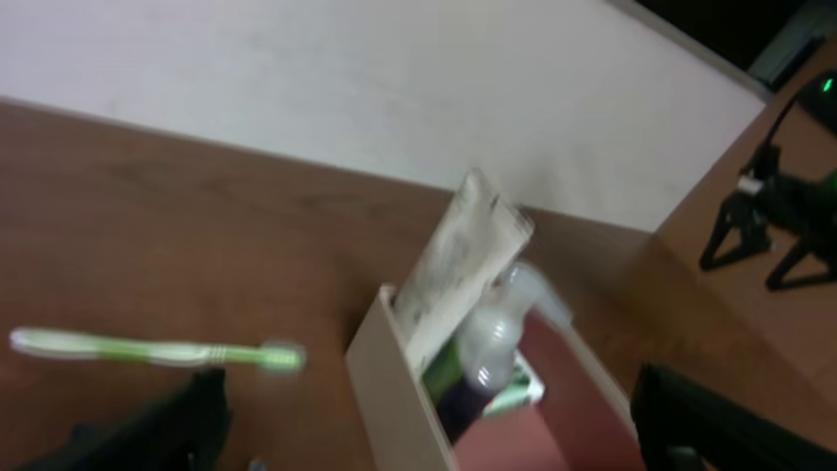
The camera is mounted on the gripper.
Which way is the toothbrush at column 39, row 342, left or right of the gripper jaws?
=> Left, judging by the image.
How much more forward travel do the fingers need to be level with the toothbrush?
=> 0.153 metres or so.
